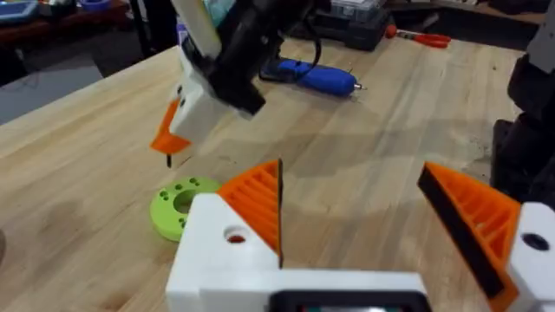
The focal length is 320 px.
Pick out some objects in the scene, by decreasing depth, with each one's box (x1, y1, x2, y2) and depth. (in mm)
red pliers: [385, 24, 451, 49], 799 mm
black tool case: [291, 0, 390, 51], 740 mm
blue electric screwdriver: [260, 59, 364, 97], 579 mm
green plastic ring: [150, 177, 220, 242], 357 mm

